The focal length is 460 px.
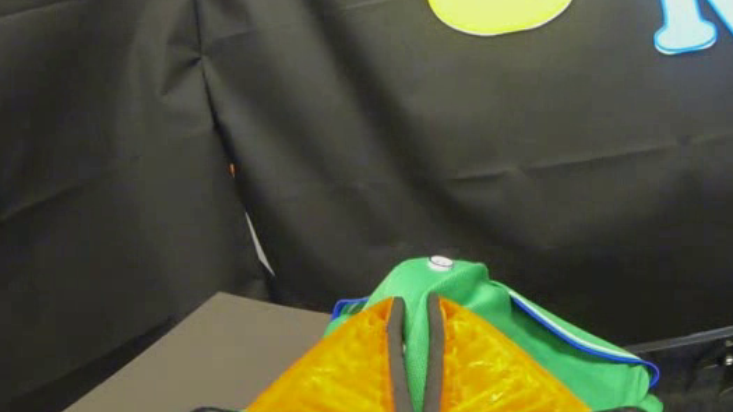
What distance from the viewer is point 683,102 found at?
2.131 feet

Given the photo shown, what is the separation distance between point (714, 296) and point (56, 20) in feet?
4.719

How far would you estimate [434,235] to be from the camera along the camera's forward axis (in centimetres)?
96.4

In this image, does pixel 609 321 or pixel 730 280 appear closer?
pixel 730 280

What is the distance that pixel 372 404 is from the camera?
0.090 m

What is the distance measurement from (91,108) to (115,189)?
17.0 centimetres

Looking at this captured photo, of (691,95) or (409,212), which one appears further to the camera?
(409,212)

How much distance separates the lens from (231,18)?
0.833 meters

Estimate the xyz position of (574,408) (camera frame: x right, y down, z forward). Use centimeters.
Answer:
(4.1, 5.2, 8.2)

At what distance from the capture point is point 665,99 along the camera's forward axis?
2.180ft

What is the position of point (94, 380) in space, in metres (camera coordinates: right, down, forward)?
(-0.537, 0.424, 0.717)

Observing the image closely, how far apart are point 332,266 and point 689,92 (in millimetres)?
850

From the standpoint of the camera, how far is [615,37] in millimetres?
666

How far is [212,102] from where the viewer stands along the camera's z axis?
2.936 feet

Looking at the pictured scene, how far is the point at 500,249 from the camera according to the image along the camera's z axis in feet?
3.012

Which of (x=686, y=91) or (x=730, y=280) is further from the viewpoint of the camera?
(x=730, y=280)

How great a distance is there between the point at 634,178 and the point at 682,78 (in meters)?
0.229
